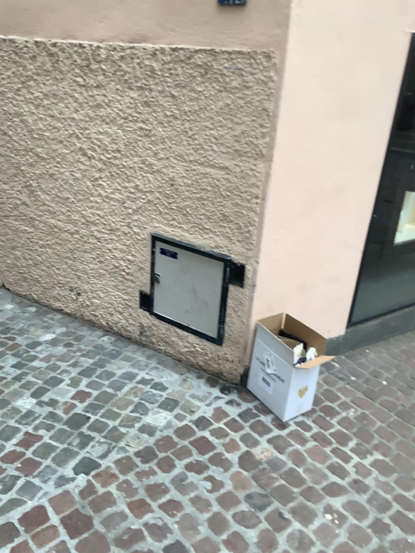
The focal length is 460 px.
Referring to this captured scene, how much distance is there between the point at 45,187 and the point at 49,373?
1.21m

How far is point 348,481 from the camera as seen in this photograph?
6.63ft

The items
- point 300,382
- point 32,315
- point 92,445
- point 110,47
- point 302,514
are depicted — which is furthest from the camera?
point 32,315

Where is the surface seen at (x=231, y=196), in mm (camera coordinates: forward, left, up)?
(2248, -121, 363)

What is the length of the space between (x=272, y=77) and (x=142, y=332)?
5.53 feet

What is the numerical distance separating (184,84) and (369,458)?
1.99m

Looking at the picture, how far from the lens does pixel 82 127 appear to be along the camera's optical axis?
8.75ft

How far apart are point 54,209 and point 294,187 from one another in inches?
64.9

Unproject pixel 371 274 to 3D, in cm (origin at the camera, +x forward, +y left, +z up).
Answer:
(283, -102, -2)

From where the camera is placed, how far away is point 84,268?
3.04 metres

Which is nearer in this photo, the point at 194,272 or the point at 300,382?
the point at 300,382

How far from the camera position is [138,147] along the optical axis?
247 cm

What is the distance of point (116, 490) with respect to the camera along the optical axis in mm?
1864

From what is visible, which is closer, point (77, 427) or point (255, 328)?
point (77, 427)

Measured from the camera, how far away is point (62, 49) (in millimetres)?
2596

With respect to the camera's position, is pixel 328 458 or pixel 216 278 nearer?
pixel 328 458

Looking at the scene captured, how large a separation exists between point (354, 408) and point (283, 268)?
0.87 m

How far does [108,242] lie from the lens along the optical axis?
2.84 metres

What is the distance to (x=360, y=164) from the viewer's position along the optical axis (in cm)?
231

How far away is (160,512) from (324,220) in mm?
1542

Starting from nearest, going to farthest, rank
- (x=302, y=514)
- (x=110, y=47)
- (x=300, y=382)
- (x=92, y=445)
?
(x=302, y=514) < (x=92, y=445) < (x=300, y=382) < (x=110, y=47)

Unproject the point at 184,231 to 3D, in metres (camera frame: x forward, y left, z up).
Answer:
(2.47, 0.12, 0.21)

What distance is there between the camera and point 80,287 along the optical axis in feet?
10.3
